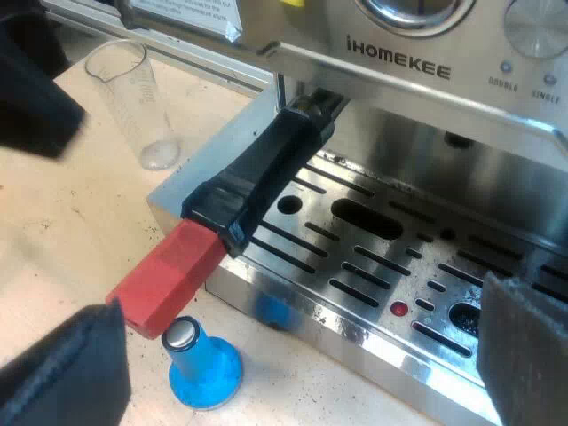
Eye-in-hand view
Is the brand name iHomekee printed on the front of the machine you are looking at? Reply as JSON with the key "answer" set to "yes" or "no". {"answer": "yes"}
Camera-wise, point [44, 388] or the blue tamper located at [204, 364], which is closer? point [44, 388]
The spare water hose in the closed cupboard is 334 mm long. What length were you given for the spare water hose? 334 mm
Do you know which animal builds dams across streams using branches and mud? The beaver
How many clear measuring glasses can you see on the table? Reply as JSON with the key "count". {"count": 1}
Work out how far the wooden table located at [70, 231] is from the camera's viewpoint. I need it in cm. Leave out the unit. 49.0
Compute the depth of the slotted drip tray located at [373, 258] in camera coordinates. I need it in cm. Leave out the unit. 37.2
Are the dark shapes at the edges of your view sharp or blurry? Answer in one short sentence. They are blurry and out of focus.
